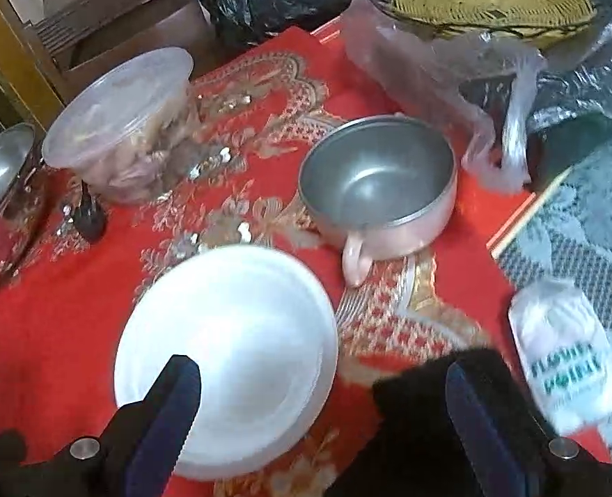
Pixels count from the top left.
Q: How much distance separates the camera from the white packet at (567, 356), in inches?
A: 7.0 in
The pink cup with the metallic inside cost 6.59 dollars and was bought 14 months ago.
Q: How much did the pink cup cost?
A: 6.59 dollars
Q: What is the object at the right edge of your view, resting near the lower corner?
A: It is a small white packet with green lettering on it.
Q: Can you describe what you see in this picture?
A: A table with a red patterned cloth holds a white bowl, a pink handled cup with a metallic inside, a lidded plastic tub, a white packet and some plastic bags, with a woven basket at the top and black gripper fingers at the bottom.
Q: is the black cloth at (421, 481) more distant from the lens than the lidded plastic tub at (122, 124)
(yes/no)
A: no
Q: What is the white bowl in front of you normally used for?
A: Holding or serving food
